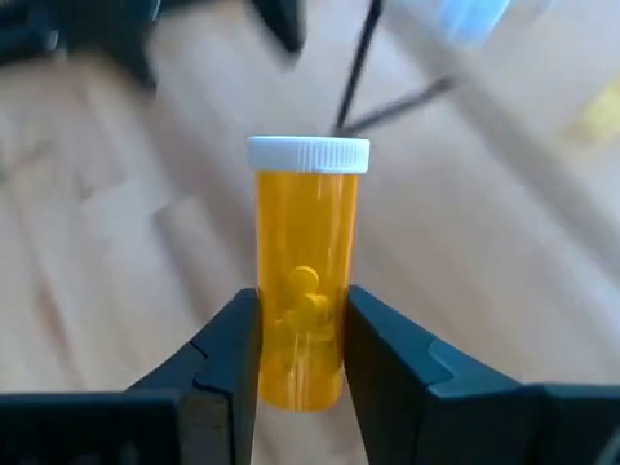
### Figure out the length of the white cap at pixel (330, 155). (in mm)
Approximately 26 mm

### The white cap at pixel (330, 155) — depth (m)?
Approximately 0.087 m

